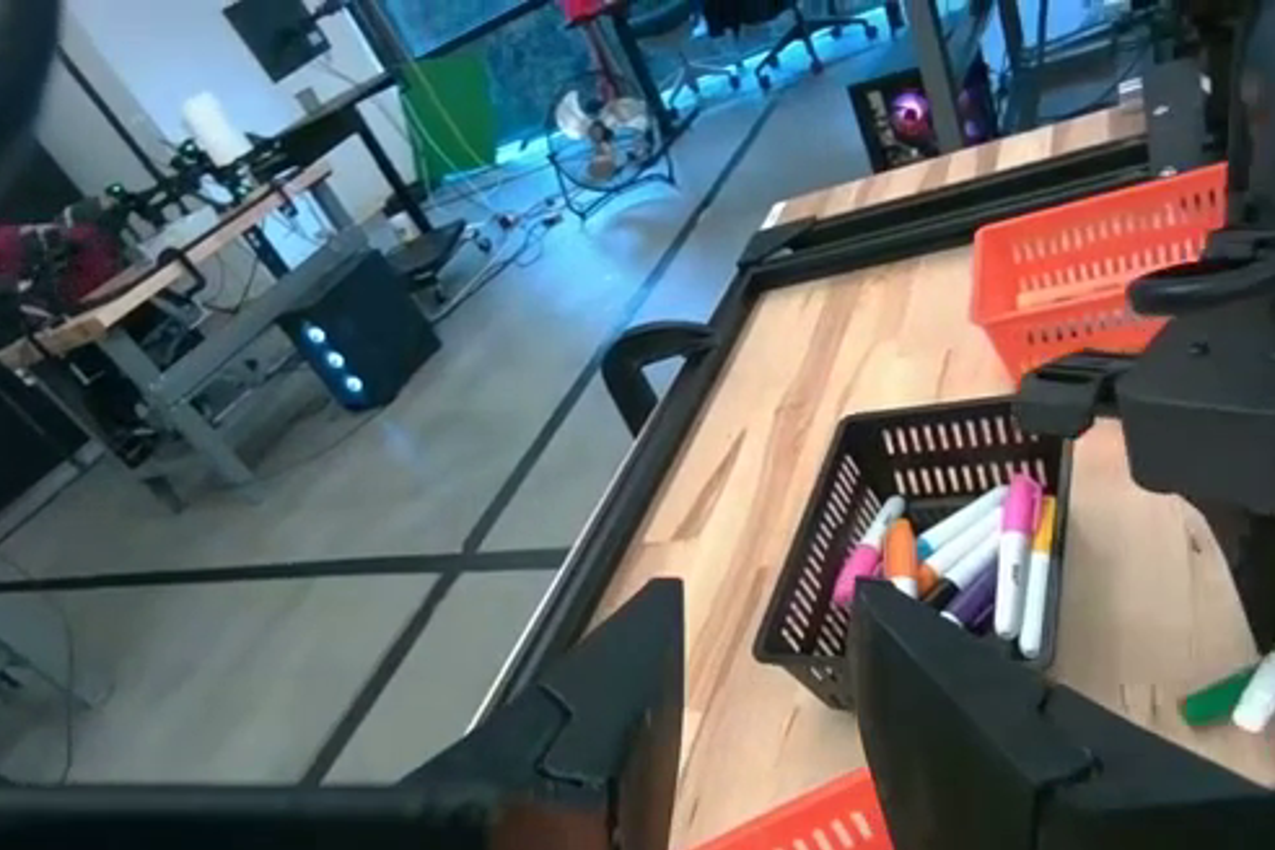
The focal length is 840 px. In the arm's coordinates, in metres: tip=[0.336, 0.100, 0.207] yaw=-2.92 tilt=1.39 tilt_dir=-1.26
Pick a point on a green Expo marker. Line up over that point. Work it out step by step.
Green Expo marker: pixel (1245, 698)
Spot straight below the gripper: below the picture
Error right in the picture ~ 0.097 m
Error up in the picture ~ 0.123 m
Picture right, in the arm's axes = (cos(yaw), sin(yaw)) = (cos(-2.92), sin(-2.92)) = (-0.976, -0.220)
Picture up, in the arm's axes = (-sin(yaw), cos(yaw)) = (0.220, -0.976)
Move = error right * picture right + error up * picture up = 0.097 * (-0.976, -0.220) + 0.123 * (0.220, -0.976) = (-0.068, -0.141) m
New position = tip + move = (0.336, 0.100) + (-0.068, -0.141) = (0.268, -0.041) m
Length of the move = sqrt((-0.068)**2 + (-0.141)**2) = 0.157 m
Lined up before the move (within 0.02 m)? 0.157 >= 0.02, so no
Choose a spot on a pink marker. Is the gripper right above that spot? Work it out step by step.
Pink marker: pixel (864, 553)
Spot straight below the gripper: below the picture
Error right in the picture ~ -0.012 m
Error up in the picture ~ 0.228 m
Picture right, in the arm's axes = (cos(yaw), sin(yaw)) = (cos(-2.92), sin(-2.92)) = (-0.976, -0.220)
Picture up, in the arm's axes = (-sin(yaw), cos(yaw)) = (0.220, -0.976)
Move = error right * picture right + error up * picture up = -0.012 * (-0.976, -0.220) + 0.228 * (0.220, -0.976) = (0.062, -0.220) m
New position = tip + move = (0.336, 0.100) + (0.062, -0.220) = (0.398, -0.120) m
Length of the move = sqrt(0.062**2 + (-0.220)**2) = 0.229 m
Lined up (within 0.02 m)? 0.229 >= 0.02, so no
